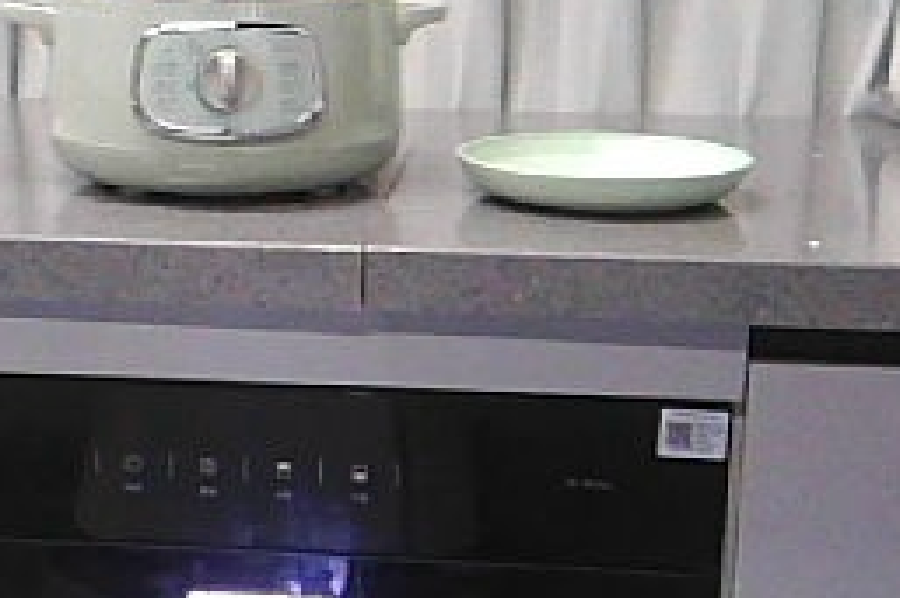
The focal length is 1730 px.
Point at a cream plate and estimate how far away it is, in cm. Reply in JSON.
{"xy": [558, 183], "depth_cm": 109.2}
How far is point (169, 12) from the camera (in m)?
1.083
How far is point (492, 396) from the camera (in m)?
1.039
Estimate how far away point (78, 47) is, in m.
1.127
